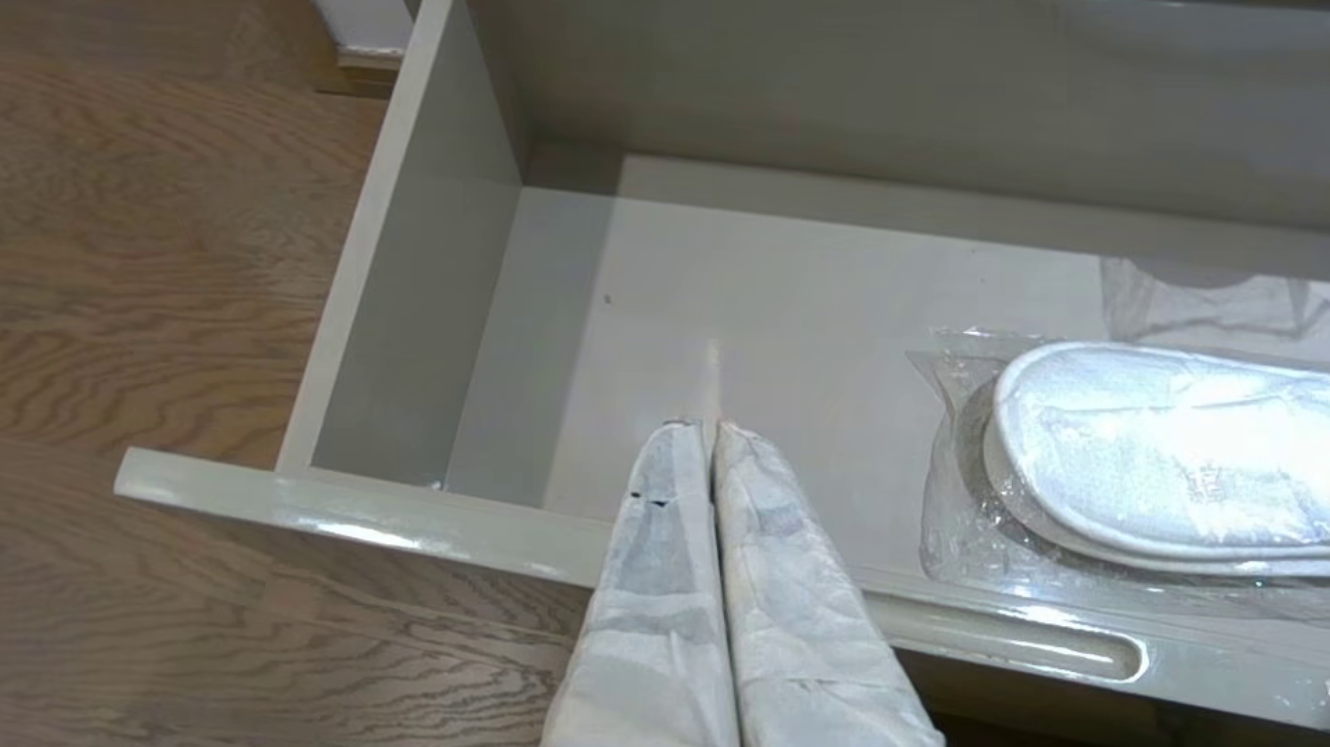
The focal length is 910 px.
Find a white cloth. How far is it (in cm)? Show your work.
Location: (1200, 464)
Opposite edges: (1242, 572), (1266, 365)
Size in pixels = √((1266 − 1242)² + (572 − 365)²) = 208 px
Physical size ≈ 11.2 cm
Distance = focal length × physical size / size in pixels = 910 × 11.2 / 208 = 49.0 cm
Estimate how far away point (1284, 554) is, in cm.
44.8
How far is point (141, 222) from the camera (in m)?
1.10
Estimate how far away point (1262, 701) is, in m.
0.31
